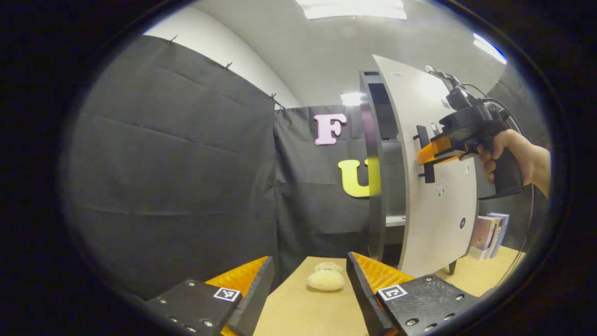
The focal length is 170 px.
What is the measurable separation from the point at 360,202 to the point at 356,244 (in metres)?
0.404

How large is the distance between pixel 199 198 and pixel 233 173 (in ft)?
1.040

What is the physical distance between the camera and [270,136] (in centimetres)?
150.4

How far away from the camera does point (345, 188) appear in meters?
1.306

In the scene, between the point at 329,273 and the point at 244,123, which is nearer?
the point at 329,273

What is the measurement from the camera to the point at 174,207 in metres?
0.620

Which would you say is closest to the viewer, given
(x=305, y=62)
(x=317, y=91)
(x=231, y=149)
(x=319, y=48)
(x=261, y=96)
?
(x=231, y=149)

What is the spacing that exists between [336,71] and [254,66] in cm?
158.2

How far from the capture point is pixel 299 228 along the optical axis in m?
1.283

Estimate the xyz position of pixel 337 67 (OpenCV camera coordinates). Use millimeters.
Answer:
(709, -2193, 2479)

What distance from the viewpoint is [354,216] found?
3.946 feet

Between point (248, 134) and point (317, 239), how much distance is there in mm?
1119

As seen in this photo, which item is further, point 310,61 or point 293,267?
point 310,61

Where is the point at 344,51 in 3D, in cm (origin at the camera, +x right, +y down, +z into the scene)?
(75.7, -231.5, 203.1)

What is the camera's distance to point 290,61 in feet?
8.120

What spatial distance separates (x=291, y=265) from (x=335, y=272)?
817 millimetres

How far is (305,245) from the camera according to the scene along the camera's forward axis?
1.232 metres

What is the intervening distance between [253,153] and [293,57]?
2.484 metres

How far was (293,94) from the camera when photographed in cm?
341.5

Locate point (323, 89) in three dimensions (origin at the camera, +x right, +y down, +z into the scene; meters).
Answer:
(0.546, -1.986, 3.197)

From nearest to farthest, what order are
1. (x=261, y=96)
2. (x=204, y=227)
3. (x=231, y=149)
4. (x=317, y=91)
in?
(x=204, y=227) < (x=231, y=149) < (x=261, y=96) < (x=317, y=91)

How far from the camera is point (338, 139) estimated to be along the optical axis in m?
1.501

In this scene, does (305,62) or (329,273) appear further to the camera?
(305,62)
